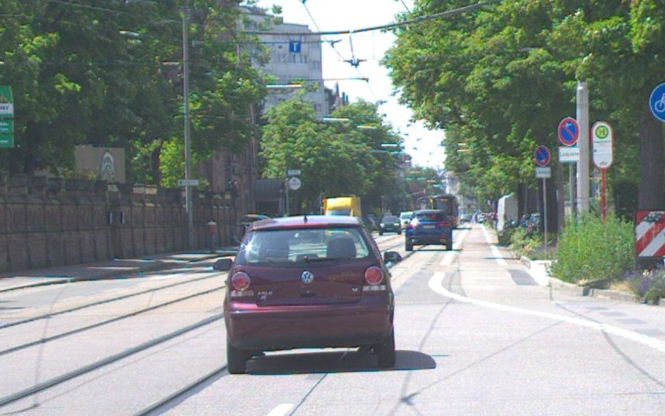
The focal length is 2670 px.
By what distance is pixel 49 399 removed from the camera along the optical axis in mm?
23459

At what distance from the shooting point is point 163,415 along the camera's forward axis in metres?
21.0

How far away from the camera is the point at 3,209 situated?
241 feet

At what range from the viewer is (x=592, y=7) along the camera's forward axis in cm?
4310

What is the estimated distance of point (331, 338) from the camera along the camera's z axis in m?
24.3

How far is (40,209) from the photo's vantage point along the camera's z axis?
79.6 metres

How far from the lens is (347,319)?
24.2 metres

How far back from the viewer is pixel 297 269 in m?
24.7

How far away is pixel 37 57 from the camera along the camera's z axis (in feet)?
254
